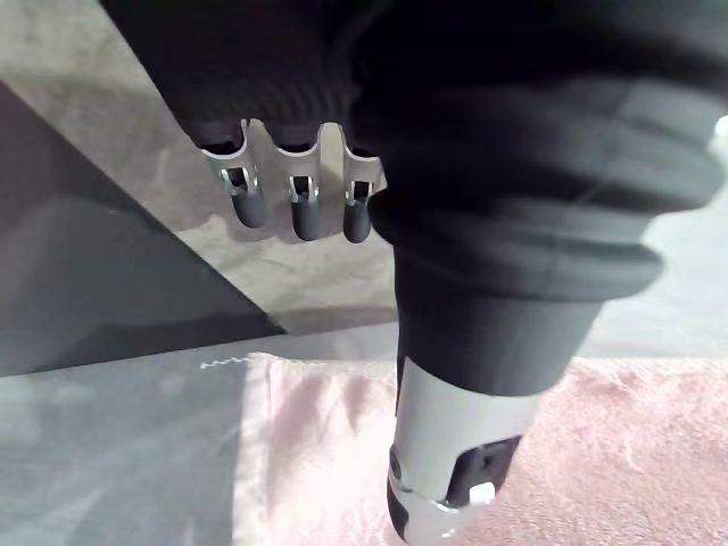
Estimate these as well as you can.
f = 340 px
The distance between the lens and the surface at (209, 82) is 7.7 cm.
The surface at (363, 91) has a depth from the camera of 6.2 cm.
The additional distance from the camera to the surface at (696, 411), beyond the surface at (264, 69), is 10.9 cm.
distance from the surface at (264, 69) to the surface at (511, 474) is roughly 20.1 cm
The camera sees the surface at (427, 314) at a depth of 6.5 cm.
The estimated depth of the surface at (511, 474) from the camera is 17.8 cm.
